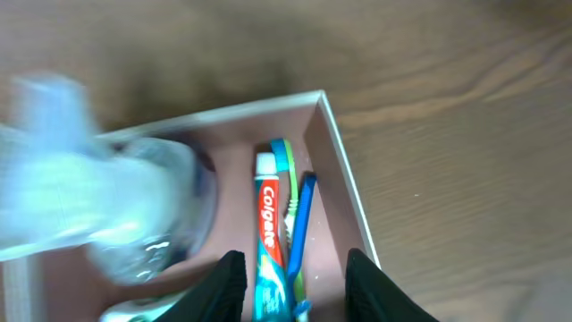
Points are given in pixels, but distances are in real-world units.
- Distance between pixel (x=111, y=107) and pixel (x=303, y=224) please
Roughly is fine.
- approx 21 cm
- Determine whether pixel (x=159, y=223) is positioned at a distance of less than 6 cm from the camera. Reply YES or NO.
- NO
- Tell me the distance between pixel (x=212, y=74) and pixel (x=79, y=167). Roughly is fine.
- Around 21 cm, point to point.
- Is the distance from the camera to pixel (x=79, y=167) greater than the distance to pixel (x=527, y=275)? Reply YES or NO.
- NO
- Using depth, how far is pixel (x=159, y=223) from pixel (x=527, y=275)? Roughly is fine.
- Roughly 32 cm.
- Pixel (x=212, y=74) vs pixel (x=110, y=211): is the first one farther from the camera? Reply YES or NO.
- YES
- What depth would a depth sensor at the camera report for pixel (x=111, y=107)? Roughly is fine.
- Roughly 27 cm from the viewpoint.
- Depth estimate for pixel (x=303, y=224), please. Roughly is fine.
- It's roughly 25 cm from the lens.
